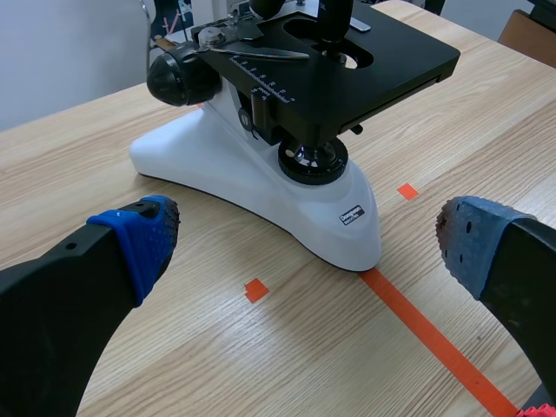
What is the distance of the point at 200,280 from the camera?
32.8cm

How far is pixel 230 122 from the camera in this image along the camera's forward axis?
0.33 meters

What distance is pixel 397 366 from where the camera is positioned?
0.28 metres

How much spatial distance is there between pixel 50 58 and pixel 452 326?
56.09 inches

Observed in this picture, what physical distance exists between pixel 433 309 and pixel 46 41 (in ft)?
4.59

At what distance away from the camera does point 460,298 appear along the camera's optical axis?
31.9cm

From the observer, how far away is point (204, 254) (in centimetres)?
34.6

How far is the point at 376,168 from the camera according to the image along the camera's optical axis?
0.43 m

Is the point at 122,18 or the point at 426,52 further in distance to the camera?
the point at 122,18

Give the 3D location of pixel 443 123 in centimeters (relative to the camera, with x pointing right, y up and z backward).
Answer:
(23.1, 12.9, -48.2)

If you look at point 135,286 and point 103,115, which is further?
point 103,115

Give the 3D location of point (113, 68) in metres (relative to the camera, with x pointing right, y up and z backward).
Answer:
(-0.667, 0.584, -1.348)

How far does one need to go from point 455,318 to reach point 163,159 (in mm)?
332

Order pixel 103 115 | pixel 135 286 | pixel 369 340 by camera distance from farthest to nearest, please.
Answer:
pixel 103 115 → pixel 369 340 → pixel 135 286

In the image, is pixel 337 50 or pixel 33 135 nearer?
pixel 337 50

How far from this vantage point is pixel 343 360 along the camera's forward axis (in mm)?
284

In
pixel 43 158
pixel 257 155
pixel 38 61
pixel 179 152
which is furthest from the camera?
pixel 38 61

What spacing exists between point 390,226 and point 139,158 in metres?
0.29

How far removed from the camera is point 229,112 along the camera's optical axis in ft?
1.05

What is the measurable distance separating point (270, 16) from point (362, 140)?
0.24 m

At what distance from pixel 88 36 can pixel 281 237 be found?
1292 mm

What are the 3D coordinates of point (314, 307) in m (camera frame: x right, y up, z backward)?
(0.030, -0.085, -0.311)

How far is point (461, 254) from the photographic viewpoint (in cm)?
10.3
